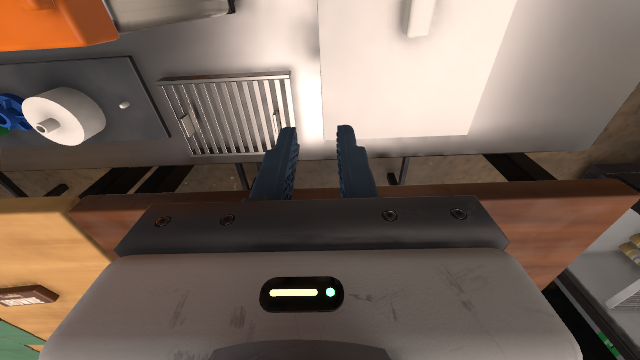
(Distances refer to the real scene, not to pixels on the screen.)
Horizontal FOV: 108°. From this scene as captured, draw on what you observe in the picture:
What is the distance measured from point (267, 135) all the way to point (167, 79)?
123 mm

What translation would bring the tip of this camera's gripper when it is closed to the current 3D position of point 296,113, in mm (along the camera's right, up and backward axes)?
(-28, 56, -135)

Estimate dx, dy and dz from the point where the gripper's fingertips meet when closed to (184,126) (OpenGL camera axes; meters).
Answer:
(-0.156, 0.034, -0.111)

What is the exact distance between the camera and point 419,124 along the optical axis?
291 millimetres

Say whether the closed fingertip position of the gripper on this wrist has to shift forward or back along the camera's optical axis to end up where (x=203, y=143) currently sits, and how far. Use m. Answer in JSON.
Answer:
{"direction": "forward", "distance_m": 0.143}

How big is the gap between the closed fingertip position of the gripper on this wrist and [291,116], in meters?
0.132

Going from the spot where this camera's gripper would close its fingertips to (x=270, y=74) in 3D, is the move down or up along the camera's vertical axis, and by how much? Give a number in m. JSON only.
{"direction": "up", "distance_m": 0.086}

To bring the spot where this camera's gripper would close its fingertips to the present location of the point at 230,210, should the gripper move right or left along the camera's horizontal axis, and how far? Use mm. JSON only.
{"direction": "left", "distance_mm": 27}

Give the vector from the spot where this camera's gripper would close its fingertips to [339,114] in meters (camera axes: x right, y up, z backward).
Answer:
(0.026, 0.051, -0.123)

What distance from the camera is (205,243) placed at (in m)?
0.067

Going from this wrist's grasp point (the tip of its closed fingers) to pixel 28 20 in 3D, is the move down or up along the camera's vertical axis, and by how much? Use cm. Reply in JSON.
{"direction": "up", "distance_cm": 2.6}

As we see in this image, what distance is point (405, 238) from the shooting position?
65mm

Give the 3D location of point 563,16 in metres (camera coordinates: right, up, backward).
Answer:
(0.240, 0.161, -0.232)

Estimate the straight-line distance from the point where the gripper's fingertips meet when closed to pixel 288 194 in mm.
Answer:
58

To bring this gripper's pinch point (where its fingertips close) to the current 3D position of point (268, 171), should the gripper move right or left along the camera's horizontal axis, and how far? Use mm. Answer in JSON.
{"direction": "left", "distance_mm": 23}

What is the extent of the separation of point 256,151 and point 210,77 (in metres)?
0.099

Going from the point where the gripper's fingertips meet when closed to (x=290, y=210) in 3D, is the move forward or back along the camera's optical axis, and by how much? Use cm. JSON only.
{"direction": "back", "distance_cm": 8.6}

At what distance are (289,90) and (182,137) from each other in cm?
15.4

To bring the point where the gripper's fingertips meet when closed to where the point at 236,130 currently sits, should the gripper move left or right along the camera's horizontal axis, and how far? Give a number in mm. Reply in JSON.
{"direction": "left", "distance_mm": 102}

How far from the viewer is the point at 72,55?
0.849ft
